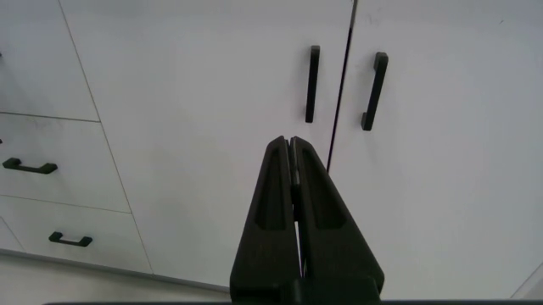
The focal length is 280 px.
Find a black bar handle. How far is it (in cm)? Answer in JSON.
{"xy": [382, 58], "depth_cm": 36.2}
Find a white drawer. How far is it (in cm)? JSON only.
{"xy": [44, 88], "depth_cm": 46.5}
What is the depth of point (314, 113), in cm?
43.5
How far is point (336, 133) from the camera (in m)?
0.45
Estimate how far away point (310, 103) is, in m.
0.41
